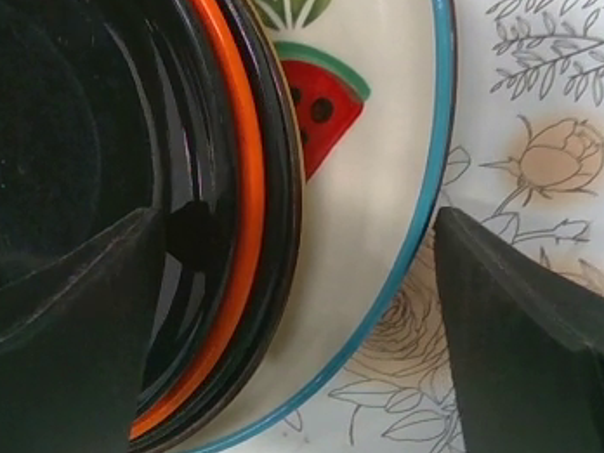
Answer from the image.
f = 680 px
- How far left or right should I steer the arm to line up with the watermelon slice at pixel (328, 91)?
- Something like 0.007 m to the right.
- In gripper-forward terms, how far away is the watermelon slice at pixel (328, 91) from the tips?
- Roughly 0.025 m ahead of the tips.
- State the distance between the gripper fingertips and the dark plate at pixel (266, 302).
- 0.018 m away.
